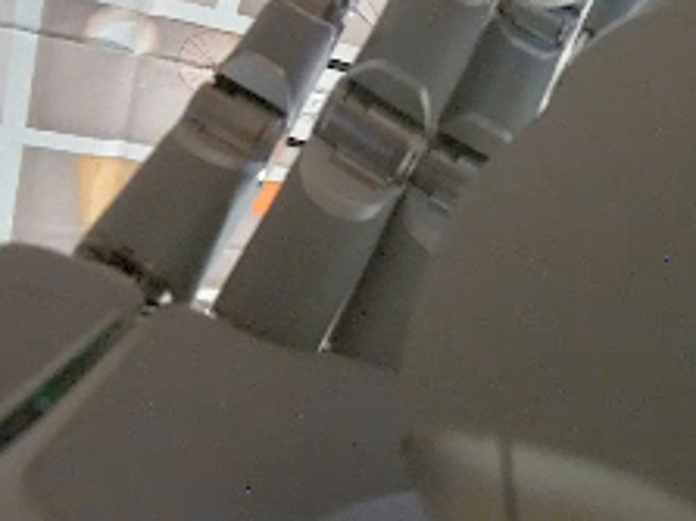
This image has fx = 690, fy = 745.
Quick one: depth of the spot at pixel (101, 185) (centimeters)?

68.8

Find the depth of the spot at pixel (376, 160). Give it in centimeters.

10.5

Depth estimate for the spot at pixel (338, 257), please. Give it in centimeters.

10.2

How far back from the lens is the spot at pixel (73, 67) (centimeters)?

61.0

Give me the range from the camera to the spot at pixel (98, 110). Give it in centimeters.

64.0

How far back from the lens is the spot at pixel (341, 182) (centimeters)?

10.4

need distance the spot at pixel (338, 257) to the spot at pixel (341, 182)
Give it in centimeters.

1.1

